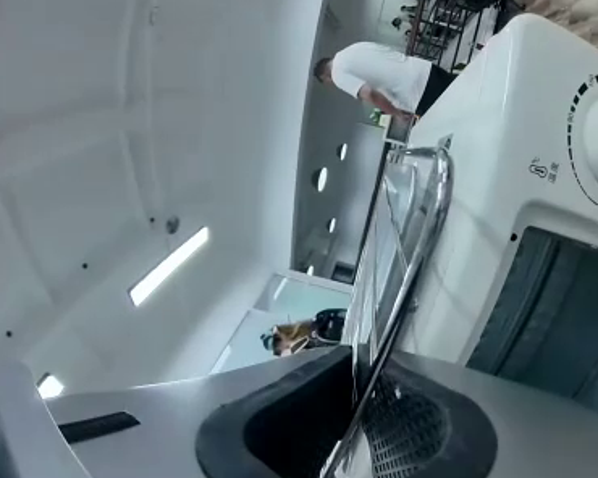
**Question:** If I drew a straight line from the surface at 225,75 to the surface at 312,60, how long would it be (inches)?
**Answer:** 45.3 in or so.

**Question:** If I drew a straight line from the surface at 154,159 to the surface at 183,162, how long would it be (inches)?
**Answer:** 17.0 in or so.

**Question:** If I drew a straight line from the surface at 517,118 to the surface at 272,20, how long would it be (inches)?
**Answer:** 140.4 in or so.

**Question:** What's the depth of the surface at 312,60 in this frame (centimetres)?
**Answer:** I'd say 264.1 cm.

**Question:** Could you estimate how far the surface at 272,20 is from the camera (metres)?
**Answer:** 2.420 m, roughly.

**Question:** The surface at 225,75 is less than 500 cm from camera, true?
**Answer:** yes

